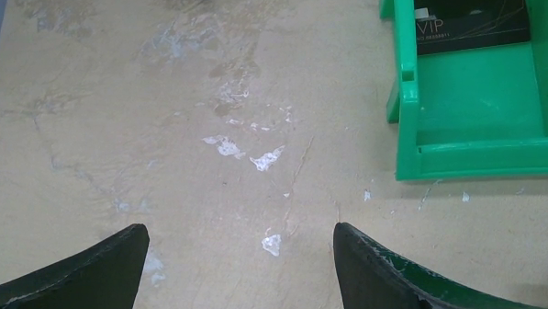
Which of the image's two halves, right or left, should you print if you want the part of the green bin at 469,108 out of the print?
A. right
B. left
B.
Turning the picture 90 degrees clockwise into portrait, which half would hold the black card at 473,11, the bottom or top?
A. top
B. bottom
B.
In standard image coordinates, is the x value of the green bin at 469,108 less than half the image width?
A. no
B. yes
A.
